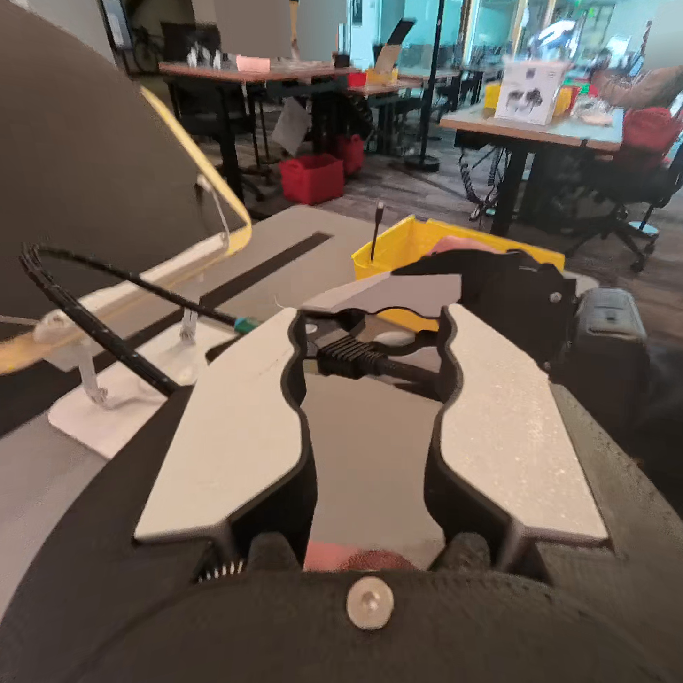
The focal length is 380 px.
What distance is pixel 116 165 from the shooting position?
0.42 m

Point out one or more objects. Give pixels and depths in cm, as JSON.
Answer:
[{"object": "yellow bin", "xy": [409, 239], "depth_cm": 72.3}]

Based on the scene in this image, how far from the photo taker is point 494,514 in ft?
0.20

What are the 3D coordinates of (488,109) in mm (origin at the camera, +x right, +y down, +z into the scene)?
(789, -1237, 1948)

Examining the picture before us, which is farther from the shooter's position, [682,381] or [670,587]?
[682,381]

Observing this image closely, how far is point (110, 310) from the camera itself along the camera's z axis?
0.37 metres

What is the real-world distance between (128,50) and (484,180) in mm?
2935

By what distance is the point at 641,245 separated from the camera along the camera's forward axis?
243.1 cm

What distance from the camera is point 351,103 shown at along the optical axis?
321.8 cm

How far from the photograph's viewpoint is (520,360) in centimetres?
9.4

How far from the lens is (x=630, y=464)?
0.07 m

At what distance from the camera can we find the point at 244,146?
4.23 m

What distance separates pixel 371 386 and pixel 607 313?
1.231ft

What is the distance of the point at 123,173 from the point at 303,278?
1.159 feet

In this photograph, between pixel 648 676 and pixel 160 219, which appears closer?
pixel 648 676

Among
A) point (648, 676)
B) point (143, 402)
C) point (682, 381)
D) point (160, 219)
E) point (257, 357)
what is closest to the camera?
point (648, 676)

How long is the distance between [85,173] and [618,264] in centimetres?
273.7

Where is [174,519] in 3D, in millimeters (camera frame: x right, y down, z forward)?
(-27, 29, 65)
